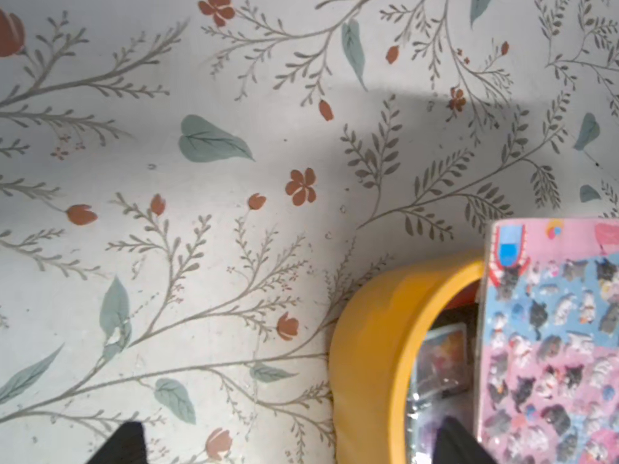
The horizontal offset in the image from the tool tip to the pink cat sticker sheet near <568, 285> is 10.4 centimeters right.
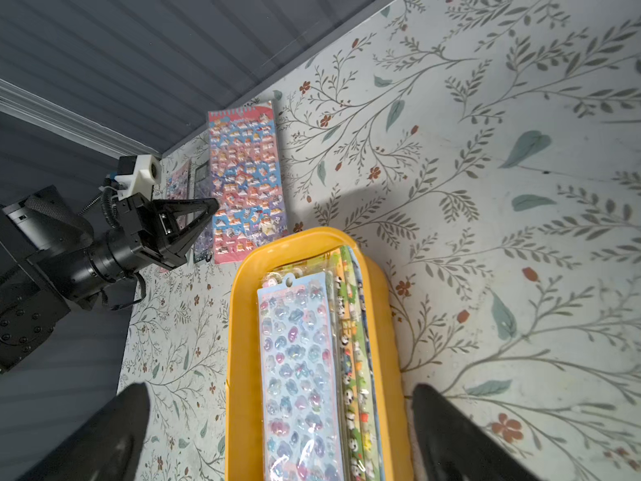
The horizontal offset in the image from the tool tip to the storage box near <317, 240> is 3.0 centimeters right.
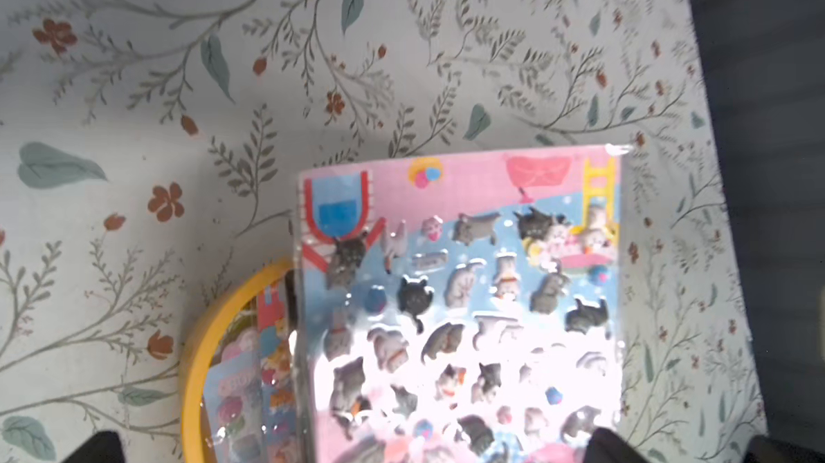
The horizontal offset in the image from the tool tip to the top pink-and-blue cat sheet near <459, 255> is 3.0 centimeters right.
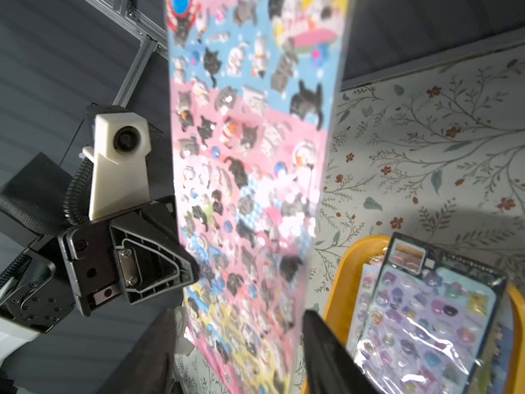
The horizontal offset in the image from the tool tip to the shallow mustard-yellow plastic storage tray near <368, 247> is 15.4 centimeters right.
